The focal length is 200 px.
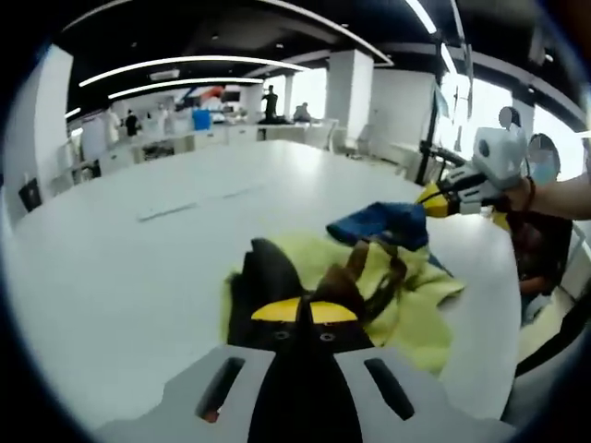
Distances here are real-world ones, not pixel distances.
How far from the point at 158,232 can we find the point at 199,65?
6569 mm

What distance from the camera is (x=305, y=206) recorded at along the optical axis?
0.365 meters

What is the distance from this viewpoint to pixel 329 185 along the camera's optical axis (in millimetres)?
473

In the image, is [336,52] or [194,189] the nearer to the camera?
[194,189]

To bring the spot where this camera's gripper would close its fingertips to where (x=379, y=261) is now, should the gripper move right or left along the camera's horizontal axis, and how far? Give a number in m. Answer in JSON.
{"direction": "right", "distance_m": 0.079}

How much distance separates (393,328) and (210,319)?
17.3cm

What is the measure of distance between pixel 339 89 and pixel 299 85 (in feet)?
6.578

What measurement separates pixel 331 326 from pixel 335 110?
464.2 cm

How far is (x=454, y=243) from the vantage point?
0.948 feet

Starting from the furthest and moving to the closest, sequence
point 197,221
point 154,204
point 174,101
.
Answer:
point 174,101 → point 154,204 → point 197,221

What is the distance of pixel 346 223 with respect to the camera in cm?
28.7

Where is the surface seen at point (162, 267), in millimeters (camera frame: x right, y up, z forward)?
(-178, -62, 195)

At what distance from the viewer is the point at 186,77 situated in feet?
14.276

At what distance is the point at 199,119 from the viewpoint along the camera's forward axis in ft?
6.003

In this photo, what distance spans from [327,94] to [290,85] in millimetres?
1982

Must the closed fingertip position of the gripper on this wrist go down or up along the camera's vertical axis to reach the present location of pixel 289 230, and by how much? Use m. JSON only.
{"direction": "up", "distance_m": 0.032}

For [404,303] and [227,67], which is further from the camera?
[227,67]

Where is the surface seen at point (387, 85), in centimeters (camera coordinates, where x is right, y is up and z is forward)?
(218.4, 343.1, 387.4)

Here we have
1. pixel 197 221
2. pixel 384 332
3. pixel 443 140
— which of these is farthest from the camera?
pixel 443 140

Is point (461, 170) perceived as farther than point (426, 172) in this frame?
No

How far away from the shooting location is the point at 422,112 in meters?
3.509

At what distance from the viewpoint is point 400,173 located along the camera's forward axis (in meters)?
1.992

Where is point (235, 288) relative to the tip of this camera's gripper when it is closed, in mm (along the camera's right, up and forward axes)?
(-65, -20, 55)

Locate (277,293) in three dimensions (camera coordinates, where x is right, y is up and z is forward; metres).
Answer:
(-0.020, -0.058, 0.144)

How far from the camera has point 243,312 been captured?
155mm

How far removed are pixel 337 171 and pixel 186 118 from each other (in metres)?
2.046

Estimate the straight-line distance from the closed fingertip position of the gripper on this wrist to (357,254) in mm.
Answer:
86
